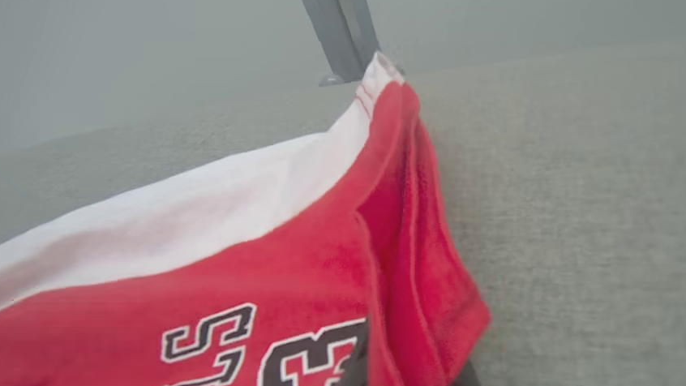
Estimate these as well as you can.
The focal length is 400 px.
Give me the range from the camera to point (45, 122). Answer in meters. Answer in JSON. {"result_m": 0.884}
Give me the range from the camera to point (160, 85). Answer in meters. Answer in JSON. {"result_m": 0.702}
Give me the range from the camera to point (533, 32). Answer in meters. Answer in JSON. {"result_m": 0.448}
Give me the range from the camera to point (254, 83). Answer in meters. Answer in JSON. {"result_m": 0.633}
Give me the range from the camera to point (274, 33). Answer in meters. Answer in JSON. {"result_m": 0.567}
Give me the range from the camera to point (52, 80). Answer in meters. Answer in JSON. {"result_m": 0.788}
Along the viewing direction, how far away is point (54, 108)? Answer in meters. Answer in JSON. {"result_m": 0.841}
